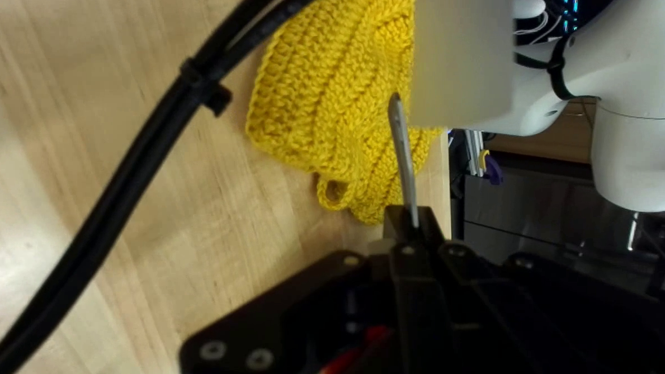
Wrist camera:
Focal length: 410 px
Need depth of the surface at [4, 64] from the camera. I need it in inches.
6.7 inches
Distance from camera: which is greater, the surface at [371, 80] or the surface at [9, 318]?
the surface at [371, 80]
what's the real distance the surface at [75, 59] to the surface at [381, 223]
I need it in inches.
10.1 inches
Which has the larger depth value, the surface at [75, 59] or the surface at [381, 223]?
the surface at [381, 223]
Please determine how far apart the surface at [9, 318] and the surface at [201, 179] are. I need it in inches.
4.3 inches
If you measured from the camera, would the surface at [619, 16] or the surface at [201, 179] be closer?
the surface at [201, 179]
